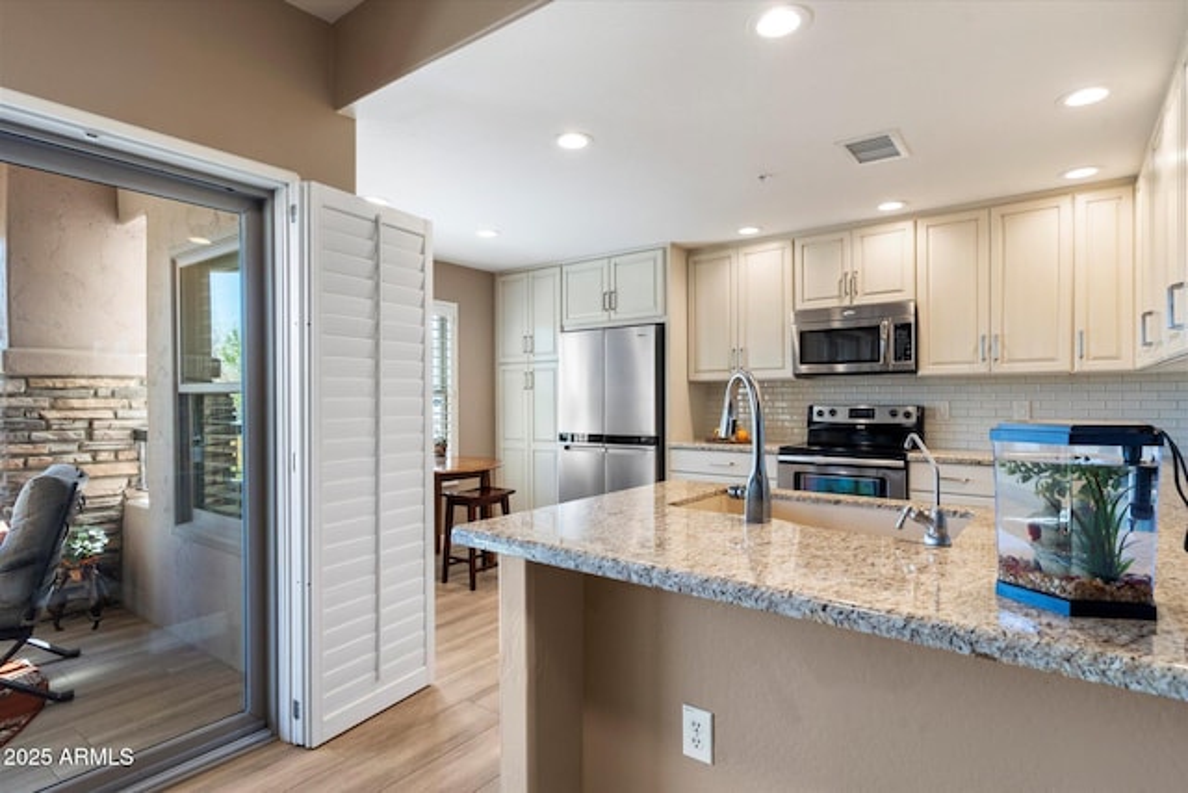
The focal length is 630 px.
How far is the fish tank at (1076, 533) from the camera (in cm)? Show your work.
Endpoints: (1074, 422), (1074, 616)
Physical size ≈ 26.1 cm
Size in the image = 616 - 422 = 194 px
Distance = focal length · physical size / size in the image = 630 · 26.1 / 194 = 84.8 cm
